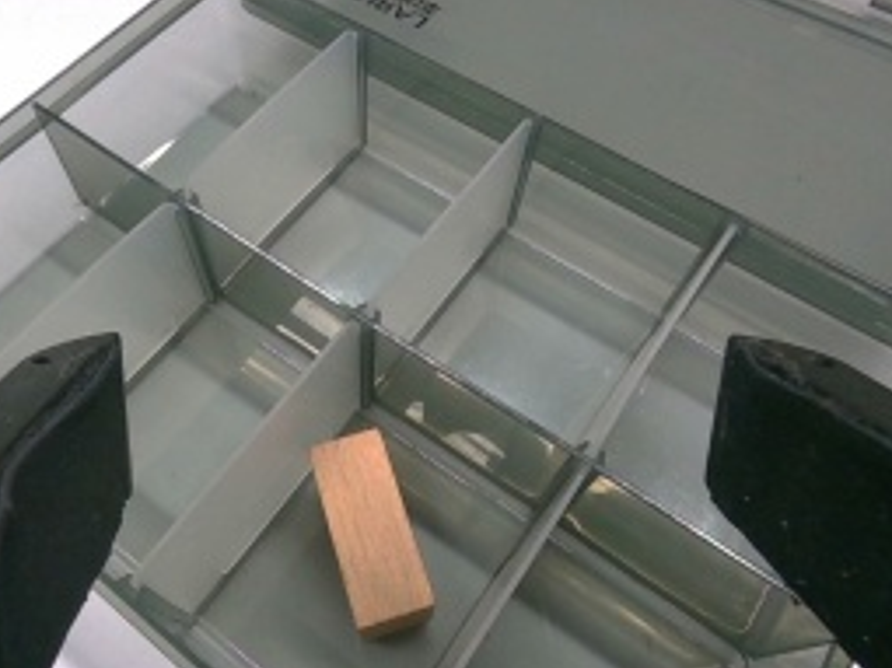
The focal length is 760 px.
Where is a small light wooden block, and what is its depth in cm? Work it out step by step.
Pixel: (369, 533)
Endpoints: (340, 440), (400, 626)
Span in the image = √((400 - 340)² + (626 - 440)²) = 195 px
True span ≈ 3.6 cm
Distance from the camera = focal length × true span / span in the image = 760 × 3.6 / 195 = 14.0 cm
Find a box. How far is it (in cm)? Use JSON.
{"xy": [278, 120], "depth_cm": 17.5}
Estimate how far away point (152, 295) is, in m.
0.169
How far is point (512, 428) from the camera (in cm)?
13.7
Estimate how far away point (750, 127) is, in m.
0.216
